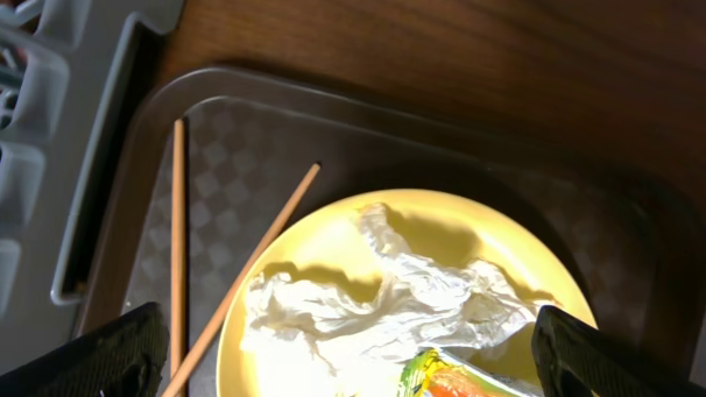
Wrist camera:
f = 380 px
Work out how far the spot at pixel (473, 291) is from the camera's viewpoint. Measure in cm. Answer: It's 19.2 centimeters away.
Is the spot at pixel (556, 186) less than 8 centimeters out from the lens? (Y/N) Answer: N
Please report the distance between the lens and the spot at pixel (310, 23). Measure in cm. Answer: About 21.3 centimeters from the camera.
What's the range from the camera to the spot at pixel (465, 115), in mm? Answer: Close to 207 millimeters.
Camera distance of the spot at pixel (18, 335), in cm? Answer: About 16.8 centimeters from the camera.
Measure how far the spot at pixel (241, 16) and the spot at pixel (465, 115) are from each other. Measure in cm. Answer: Just about 13.9 centimeters.
